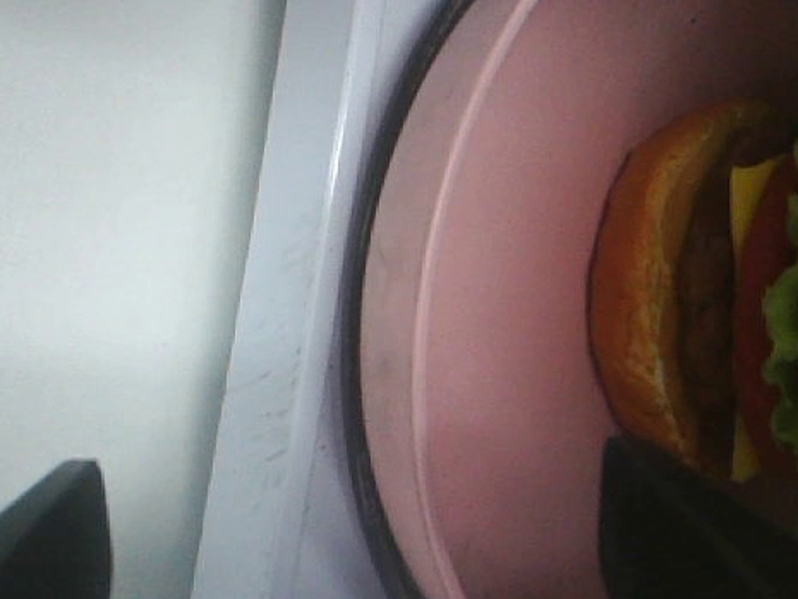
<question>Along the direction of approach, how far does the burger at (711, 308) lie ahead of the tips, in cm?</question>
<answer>about 11.2 cm</answer>
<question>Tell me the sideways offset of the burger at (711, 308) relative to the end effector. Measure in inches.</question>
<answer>right 4.0 in</answer>
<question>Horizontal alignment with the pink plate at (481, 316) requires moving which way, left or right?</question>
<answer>right</answer>
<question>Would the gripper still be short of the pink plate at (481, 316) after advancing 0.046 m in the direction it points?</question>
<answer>yes</answer>
